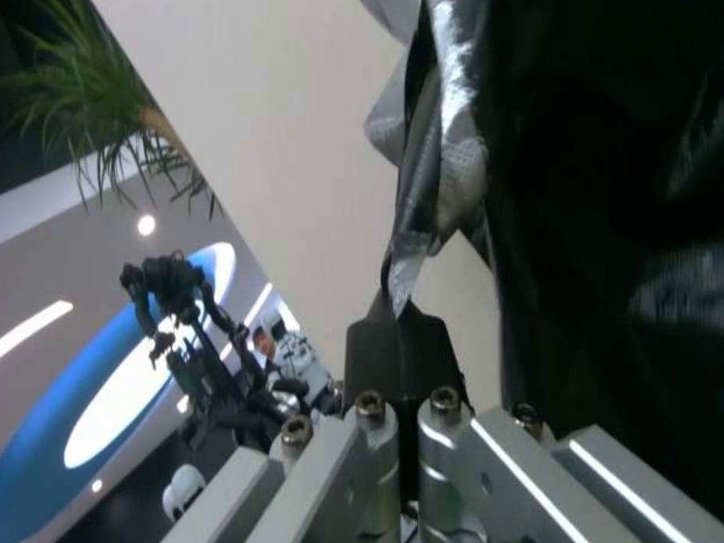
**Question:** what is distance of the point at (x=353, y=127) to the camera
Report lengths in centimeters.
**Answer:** 37.7

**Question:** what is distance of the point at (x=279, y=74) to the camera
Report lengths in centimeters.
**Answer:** 43.6

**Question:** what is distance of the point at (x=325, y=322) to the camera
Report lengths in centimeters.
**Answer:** 59.6

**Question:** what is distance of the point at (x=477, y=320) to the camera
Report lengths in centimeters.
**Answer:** 36.5

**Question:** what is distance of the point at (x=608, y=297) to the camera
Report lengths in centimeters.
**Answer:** 19.0

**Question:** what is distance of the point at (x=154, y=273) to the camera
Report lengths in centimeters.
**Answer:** 112.6

